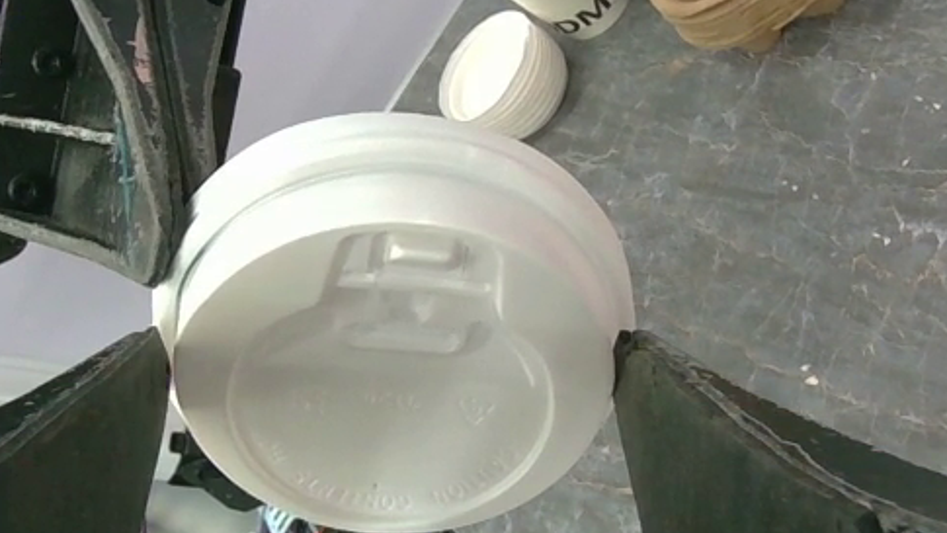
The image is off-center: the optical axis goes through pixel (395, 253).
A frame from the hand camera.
so where's the white lid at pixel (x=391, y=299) relative to the camera? x, y, z please, in m, axes x right, y up, z backward.

[-0.001, -0.008, -0.138]

